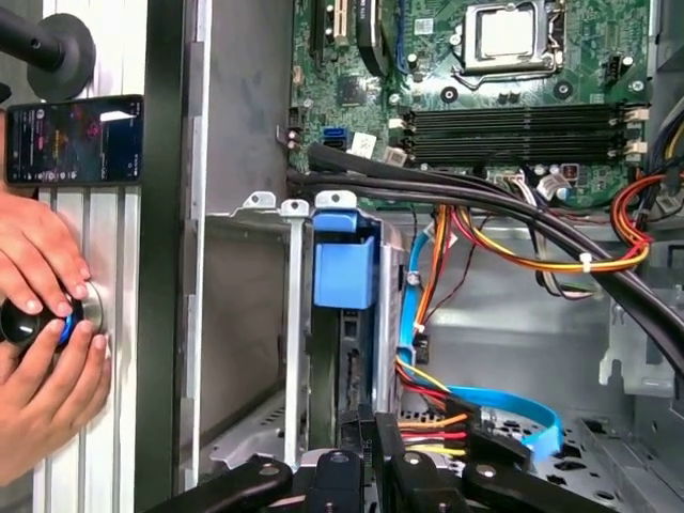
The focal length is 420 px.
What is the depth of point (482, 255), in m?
0.32
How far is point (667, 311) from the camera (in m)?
0.19
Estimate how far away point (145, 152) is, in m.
0.18
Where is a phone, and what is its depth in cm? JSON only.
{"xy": [83, 141], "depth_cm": 39.0}
